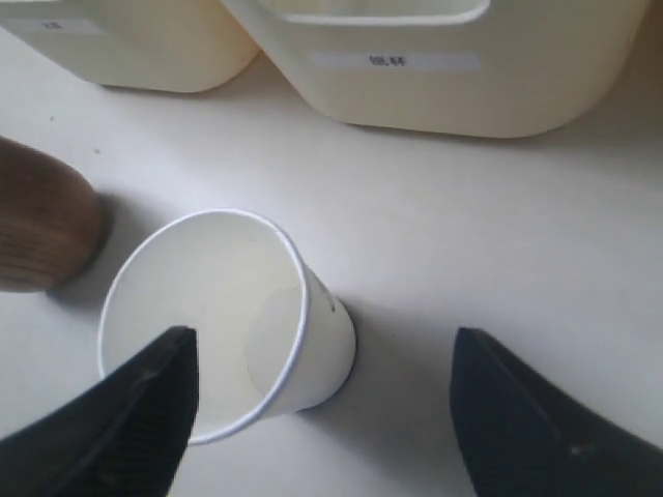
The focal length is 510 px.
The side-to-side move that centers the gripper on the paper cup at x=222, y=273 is 4.2 cm to the left.
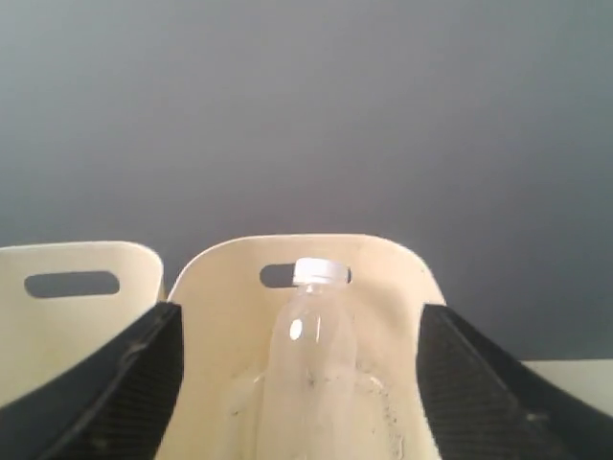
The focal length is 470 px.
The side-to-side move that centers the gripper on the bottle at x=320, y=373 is 1.4 cm to the right.
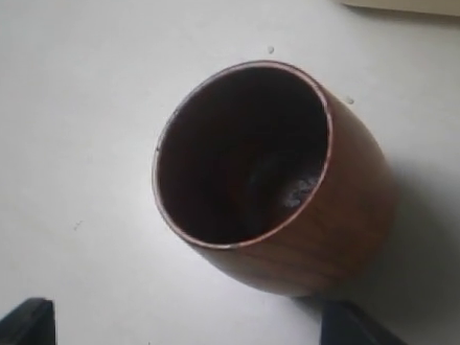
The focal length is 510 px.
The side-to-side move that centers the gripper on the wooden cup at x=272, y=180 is 3.7 cm to the right.
